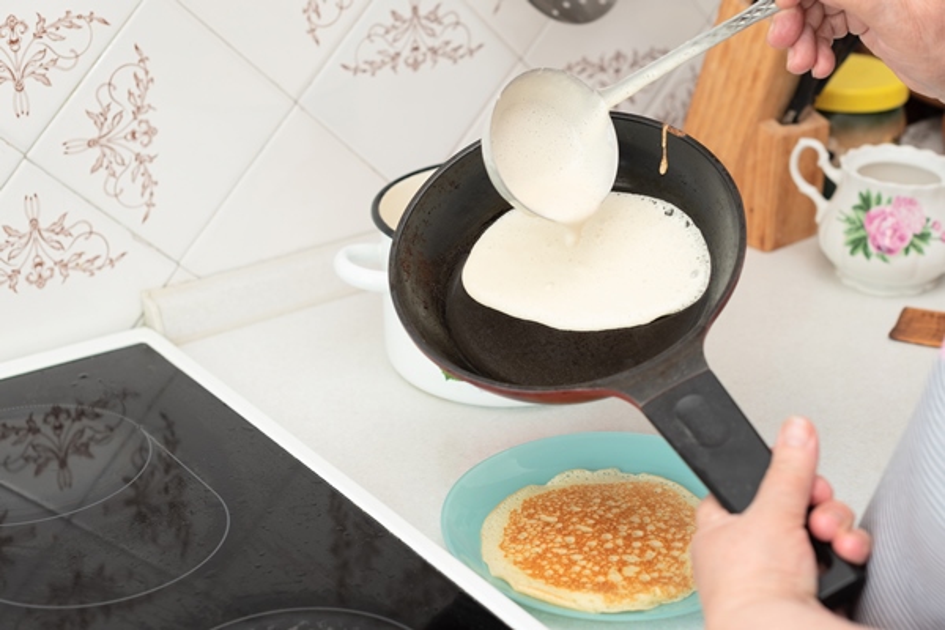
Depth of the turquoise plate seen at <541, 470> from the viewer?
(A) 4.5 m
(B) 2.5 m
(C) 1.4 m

C

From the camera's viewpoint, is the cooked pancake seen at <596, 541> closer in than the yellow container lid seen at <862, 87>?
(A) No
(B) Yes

B

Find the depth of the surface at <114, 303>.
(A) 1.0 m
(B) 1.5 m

B

